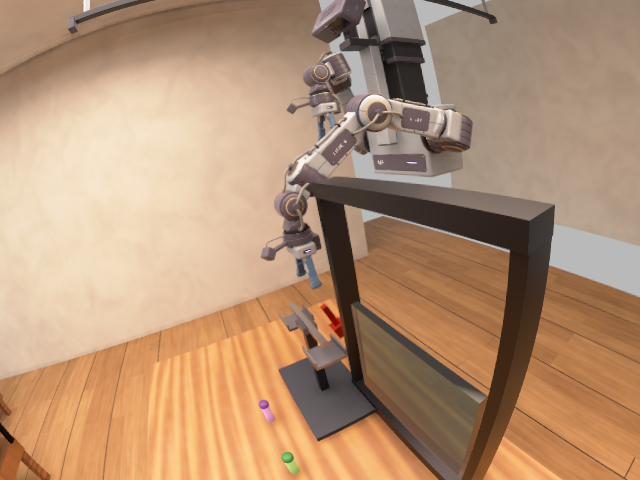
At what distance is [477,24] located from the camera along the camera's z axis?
3.097 m

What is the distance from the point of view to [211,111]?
99.41 inches

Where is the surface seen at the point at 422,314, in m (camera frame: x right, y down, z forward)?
(0.833, 0.606, 2.280)

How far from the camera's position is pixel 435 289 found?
2578 millimetres

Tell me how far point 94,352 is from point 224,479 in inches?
120.26

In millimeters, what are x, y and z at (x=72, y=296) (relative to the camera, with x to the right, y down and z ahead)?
(-2532, 578, 2282)

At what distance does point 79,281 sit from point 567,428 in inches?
156.49

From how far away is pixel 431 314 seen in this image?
2250mm

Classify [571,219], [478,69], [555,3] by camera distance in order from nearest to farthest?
[555,3] < [571,219] < [478,69]

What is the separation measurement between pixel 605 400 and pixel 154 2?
447.7cm

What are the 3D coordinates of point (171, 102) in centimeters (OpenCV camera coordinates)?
(-138.4, -128.2, 234.4)

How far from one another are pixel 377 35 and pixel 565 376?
2023 millimetres

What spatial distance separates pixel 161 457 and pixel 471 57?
5.156 meters

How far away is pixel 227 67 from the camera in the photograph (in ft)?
8.106

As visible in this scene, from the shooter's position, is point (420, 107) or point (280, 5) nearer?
point (420, 107)

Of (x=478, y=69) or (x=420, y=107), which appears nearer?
(x=420, y=107)

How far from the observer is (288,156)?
2.946 metres

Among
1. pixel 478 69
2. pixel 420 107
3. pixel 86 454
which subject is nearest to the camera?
pixel 420 107

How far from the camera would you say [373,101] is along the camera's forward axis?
1.882ft

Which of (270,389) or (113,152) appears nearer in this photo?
(270,389)

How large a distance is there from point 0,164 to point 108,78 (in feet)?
4.764

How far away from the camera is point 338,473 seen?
508mm

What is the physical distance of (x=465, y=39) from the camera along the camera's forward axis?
3.410 metres
